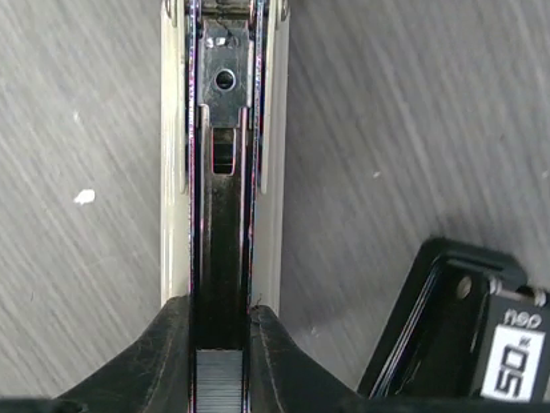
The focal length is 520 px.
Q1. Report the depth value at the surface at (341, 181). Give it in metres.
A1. Depth: 0.153 metres.

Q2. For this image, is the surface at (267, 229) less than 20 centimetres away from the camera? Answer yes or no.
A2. yes

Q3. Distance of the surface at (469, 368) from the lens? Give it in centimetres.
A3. It's about 13.2 centimetres away.

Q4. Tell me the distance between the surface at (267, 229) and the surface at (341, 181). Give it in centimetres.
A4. 3.4 centimetres or so.

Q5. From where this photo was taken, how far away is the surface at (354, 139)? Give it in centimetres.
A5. Depth: 15.0 centimetres.

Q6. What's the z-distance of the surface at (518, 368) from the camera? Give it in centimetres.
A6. About 13.2 centimetres from the camera.

